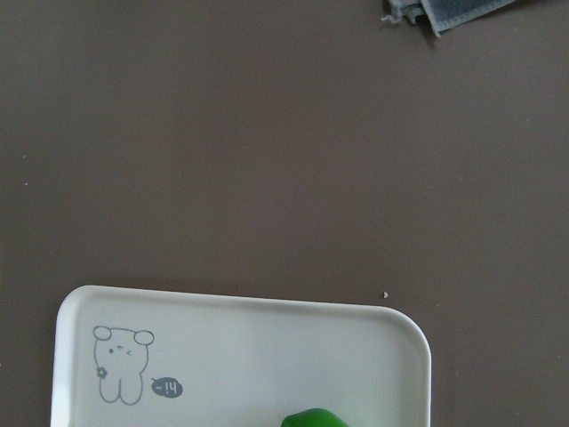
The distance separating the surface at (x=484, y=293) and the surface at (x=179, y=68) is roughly 30 centimetres.
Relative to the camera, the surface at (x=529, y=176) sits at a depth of 28 centimetres.
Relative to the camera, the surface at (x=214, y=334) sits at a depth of 33 centimetres.
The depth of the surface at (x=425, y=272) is 29 centimetres.
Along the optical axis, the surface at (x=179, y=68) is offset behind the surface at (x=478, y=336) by 7 centimetres.
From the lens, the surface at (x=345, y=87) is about 32 centimetres away.
